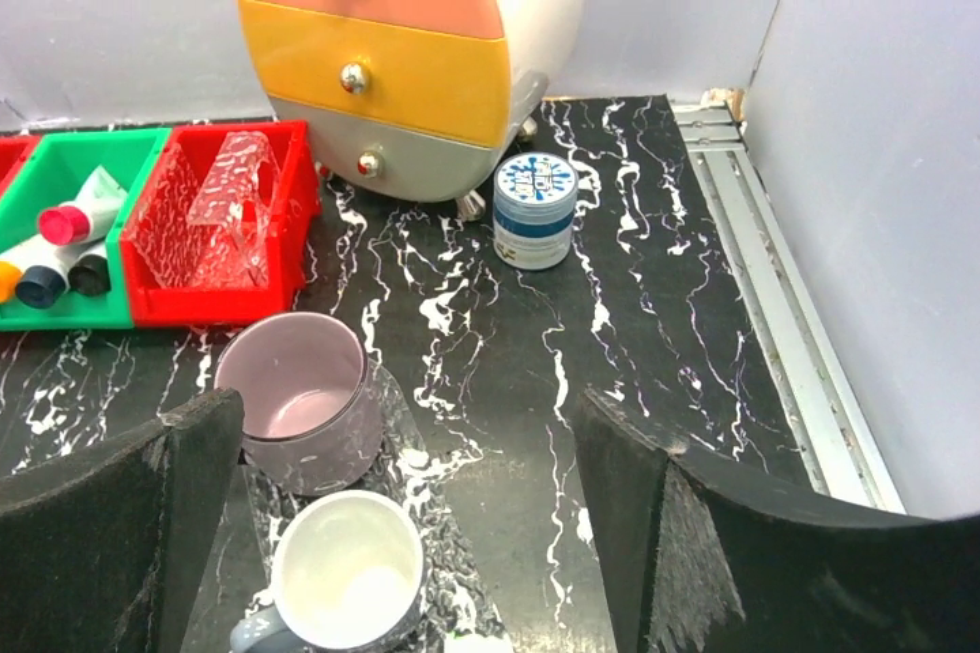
How far is the blue-lidded jar from where the fingertips are (inches)? Reply in plain English.
13.2 inches.
Work out how far left or right the mug at 347,565 is from the claw. I need it in inches. Reply in plain English.
1.3 inches to the left to line up with the mug at 347,565.
